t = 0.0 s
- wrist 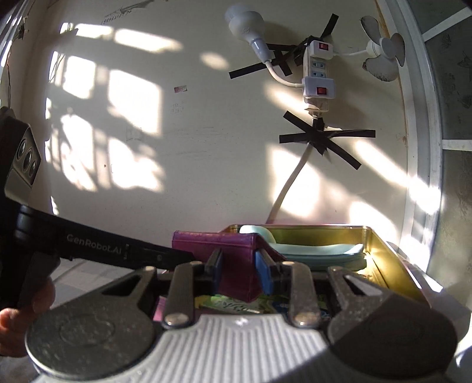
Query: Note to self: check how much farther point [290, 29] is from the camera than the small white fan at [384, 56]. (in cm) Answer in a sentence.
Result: The depth of point [290, 29] minus the depth of the small white fan at [384, 56] comes out to 13.8 cm.
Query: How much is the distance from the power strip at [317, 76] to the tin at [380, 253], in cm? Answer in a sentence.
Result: The actual distance between the power strip at [317, 76] and the tin at [380, 253] is close to 34.9 cm.
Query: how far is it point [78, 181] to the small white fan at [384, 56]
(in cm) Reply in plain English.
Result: Straight-line distance, point [78, 181] to the small white fan at [384, 56]: 80.6 cm.
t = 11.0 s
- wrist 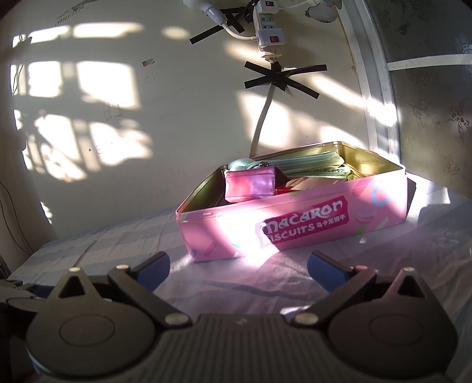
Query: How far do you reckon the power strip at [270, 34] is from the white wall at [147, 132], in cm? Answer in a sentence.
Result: distance from the power strip at [270, 34] to the white wall at [147, 132] is roughly 38.3 cm
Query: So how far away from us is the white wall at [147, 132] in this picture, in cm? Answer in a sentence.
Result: The distance from the camera to the white wall at [147, 132] is 49.9 cm.
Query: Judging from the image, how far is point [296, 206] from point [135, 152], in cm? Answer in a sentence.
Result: Taking depth into account, point [296, 206] and point [135, 152] are 45.9 cm apart.
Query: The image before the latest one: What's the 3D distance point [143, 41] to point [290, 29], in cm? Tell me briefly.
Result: The distance of point [143, 41] from point [290, 29] is about 37.9 cm.
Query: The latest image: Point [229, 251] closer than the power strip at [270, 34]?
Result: yes
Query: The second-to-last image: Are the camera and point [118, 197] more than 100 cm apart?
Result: no
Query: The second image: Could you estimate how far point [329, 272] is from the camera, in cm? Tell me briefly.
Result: Point [329, 272] is at a depth of 10.2 cm.
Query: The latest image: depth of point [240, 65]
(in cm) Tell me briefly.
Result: Along the camera's viewing axis, point [240, 65] is 46.5 cm out.
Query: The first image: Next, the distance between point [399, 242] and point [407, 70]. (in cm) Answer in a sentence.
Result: In the real scene, point [399, 242] and point [407, 70] are separated by 44.9 cm, point to point.
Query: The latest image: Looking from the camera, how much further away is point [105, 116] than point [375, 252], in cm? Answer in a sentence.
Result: The depth of point [105, 116] exceeds that of point [375, 252] by 26.4 cm.
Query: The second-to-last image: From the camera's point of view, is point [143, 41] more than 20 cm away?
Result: yes
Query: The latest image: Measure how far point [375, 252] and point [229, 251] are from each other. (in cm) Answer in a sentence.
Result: Measured in 3D, the distance from point [375, 252] to point [229, 251] is 17.2 cm.
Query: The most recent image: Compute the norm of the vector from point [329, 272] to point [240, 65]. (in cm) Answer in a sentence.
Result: A straight line from point [329, 272] to point [240, 65] would be 52.7 cm long.
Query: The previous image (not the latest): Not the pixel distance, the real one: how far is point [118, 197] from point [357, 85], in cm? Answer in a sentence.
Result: The direct distance between point [118, 197] and point [357, 85] works out to 66.1 cm.
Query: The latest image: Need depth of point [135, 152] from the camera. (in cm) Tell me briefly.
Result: The depth of point [135, 152] is 51.3 cm.
